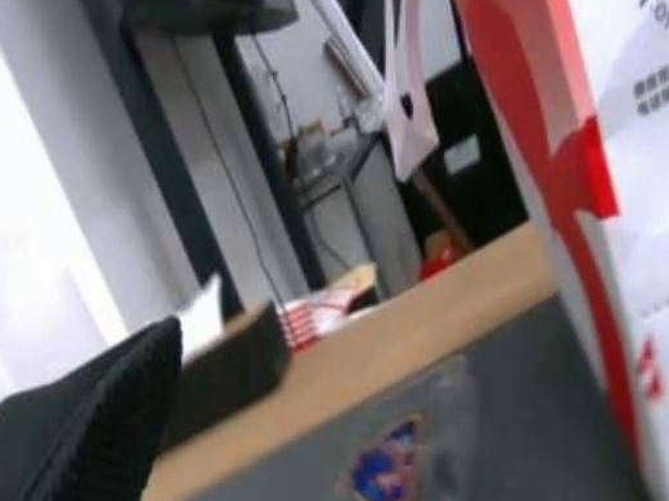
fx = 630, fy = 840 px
Verify: the surface at 516,292 has smaller depth from the camera than the surface at 266,352.
yes
Estimate how far the surface at 257,253 lies from the surface at 172,293 in the physical scene. Reply in plain English.
The straight-line distance between the surface at 172,293 and the surface at 257,253 is 12.3 inches.
From this vantage point, how far off is the surface at 257,253? Reply in plain English.
The camera sees the surface at 257,253 at a depth of 55.0 inches.
Is the surface at 630,331 farther from the camera than the surface at 121,130, or is it the other way around? Reply in plain English.
Of the surface at 630,331 and the surface at 121,130, the more distant from the viewpoint is the surface at 121,130.
How far away does the surface at 172,293 sit from the point where this was shot? Reply in plain English.
In camera coordinates, the surface at 172,293 has a depth of 43.7 inches.
Looking at this photo, what's the depth of the surface at 300,281? Reply in plain English.
Looking through the camera, the surface at 300,281 is about 60.5 inches away.
